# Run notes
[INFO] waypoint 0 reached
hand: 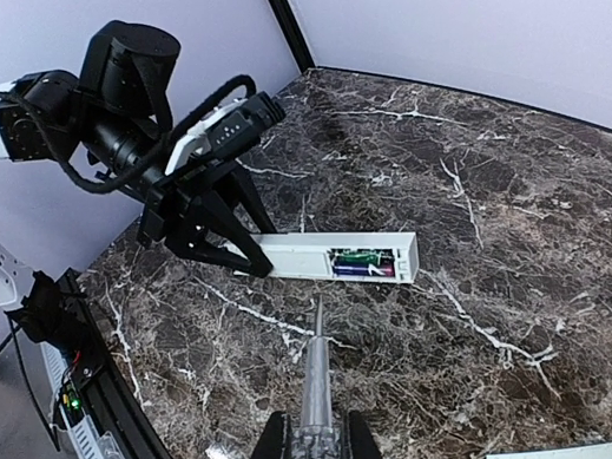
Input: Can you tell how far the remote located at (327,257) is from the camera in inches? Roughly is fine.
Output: approx. 11 inches
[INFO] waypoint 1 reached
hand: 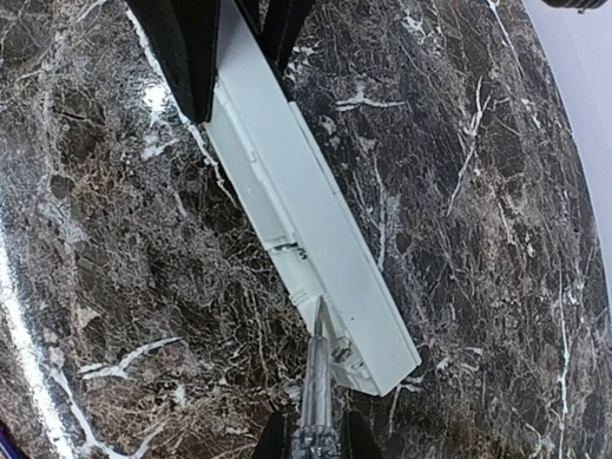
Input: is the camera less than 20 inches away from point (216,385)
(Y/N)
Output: Y
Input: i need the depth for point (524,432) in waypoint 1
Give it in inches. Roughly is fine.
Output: approx. 14 inches
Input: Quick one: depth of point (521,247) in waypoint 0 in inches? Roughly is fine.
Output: approx. 17 inches
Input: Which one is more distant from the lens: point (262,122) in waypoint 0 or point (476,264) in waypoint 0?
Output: point (476,264) in waypoint 0
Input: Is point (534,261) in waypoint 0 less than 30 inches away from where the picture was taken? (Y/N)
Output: Y
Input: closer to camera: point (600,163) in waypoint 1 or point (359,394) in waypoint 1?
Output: point (359,394) in waypoint 1
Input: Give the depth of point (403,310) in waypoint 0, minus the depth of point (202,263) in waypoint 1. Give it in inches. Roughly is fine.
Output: 7 inches
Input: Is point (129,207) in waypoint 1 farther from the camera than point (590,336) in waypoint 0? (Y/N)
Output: N
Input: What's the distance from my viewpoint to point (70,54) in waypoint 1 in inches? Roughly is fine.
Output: approx. 9 inches
